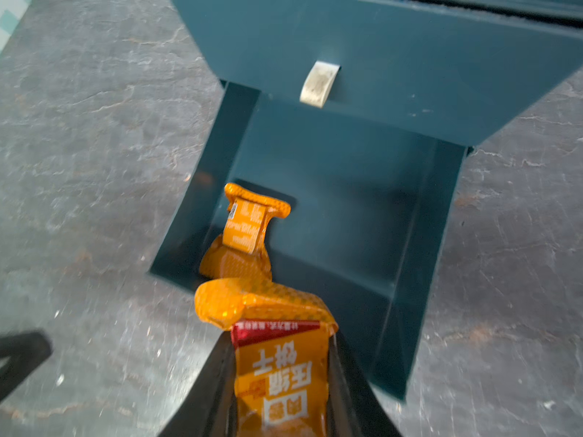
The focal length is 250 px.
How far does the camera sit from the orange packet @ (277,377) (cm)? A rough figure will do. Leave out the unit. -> 8
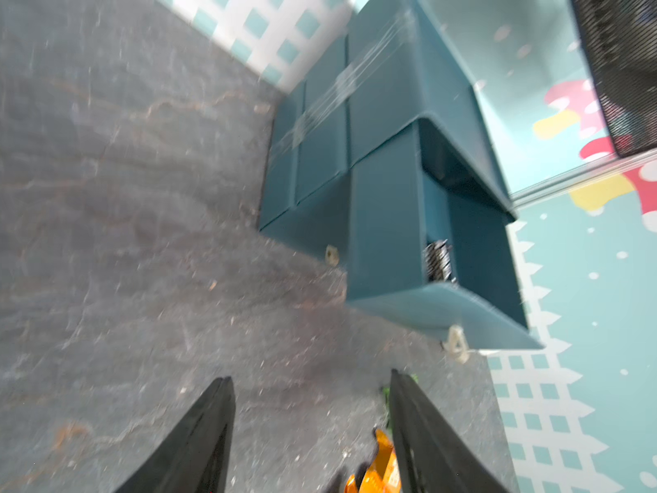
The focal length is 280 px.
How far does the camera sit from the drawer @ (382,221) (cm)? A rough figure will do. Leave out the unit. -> 19
